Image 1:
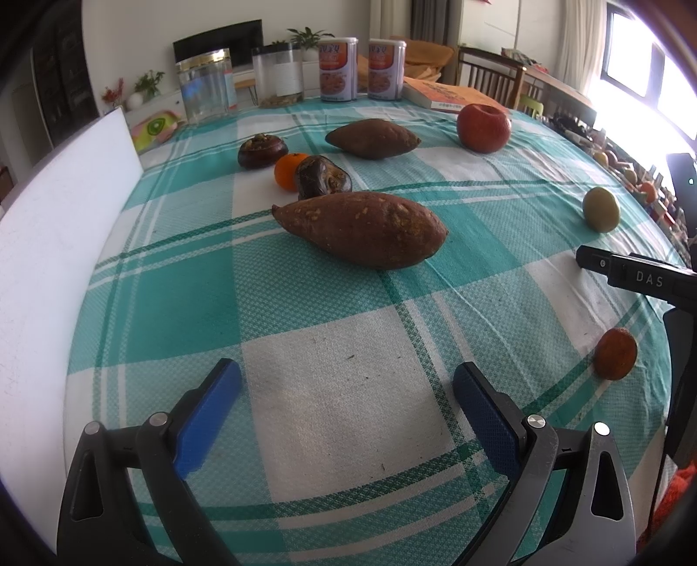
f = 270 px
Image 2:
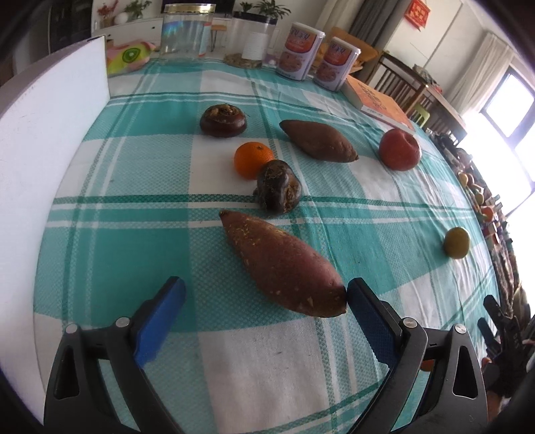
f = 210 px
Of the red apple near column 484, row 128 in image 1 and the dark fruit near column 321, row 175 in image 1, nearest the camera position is the dark fruit.
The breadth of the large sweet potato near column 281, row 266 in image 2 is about 0.037 meters.
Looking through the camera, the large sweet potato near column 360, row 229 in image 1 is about 0.127 meters away.
